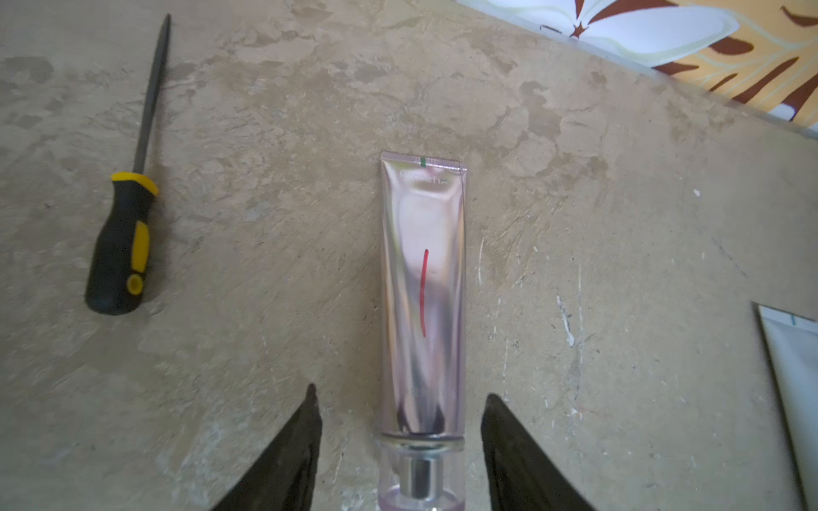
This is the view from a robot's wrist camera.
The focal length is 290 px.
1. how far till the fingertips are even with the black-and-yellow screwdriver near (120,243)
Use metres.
0.051 m.
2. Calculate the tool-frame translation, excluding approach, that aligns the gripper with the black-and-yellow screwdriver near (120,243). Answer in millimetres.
Left 125 mm, up 35 mm.
